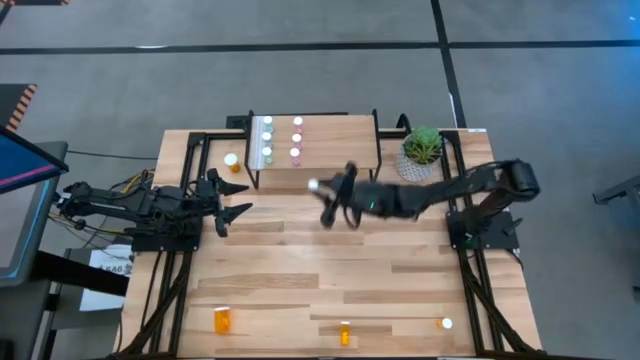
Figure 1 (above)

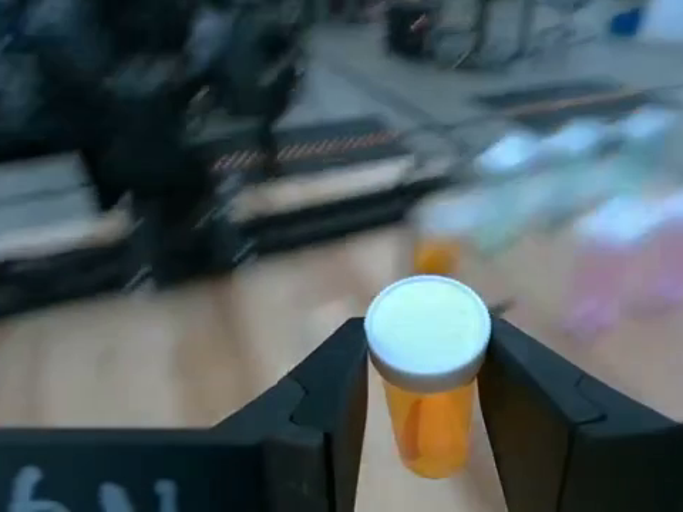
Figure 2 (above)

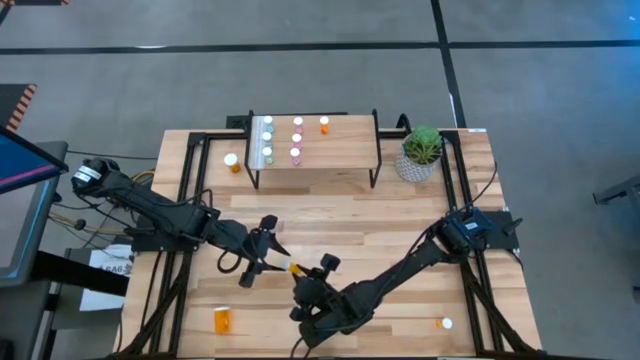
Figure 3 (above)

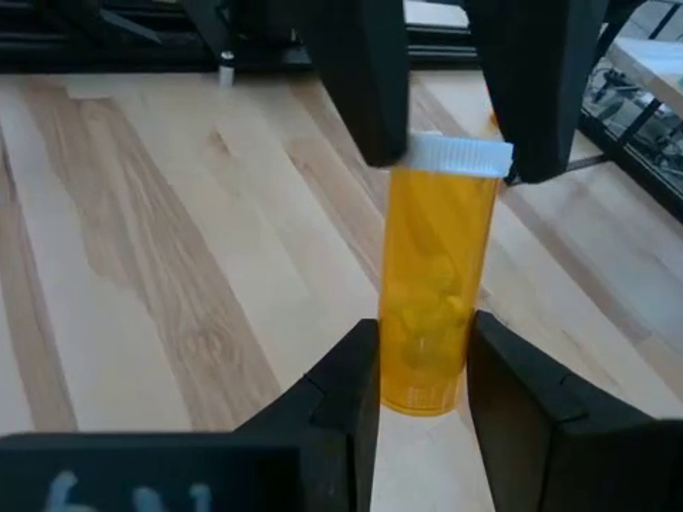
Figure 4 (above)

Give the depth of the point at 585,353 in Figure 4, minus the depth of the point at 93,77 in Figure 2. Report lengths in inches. 2.7
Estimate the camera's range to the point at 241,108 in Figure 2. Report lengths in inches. 11.3
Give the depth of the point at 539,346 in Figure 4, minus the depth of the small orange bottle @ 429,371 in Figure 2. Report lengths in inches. 9.5
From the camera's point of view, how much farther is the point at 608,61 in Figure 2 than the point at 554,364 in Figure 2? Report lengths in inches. 161.0
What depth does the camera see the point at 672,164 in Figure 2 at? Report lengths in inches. 98.1
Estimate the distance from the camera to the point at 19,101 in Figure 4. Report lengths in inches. 12.8
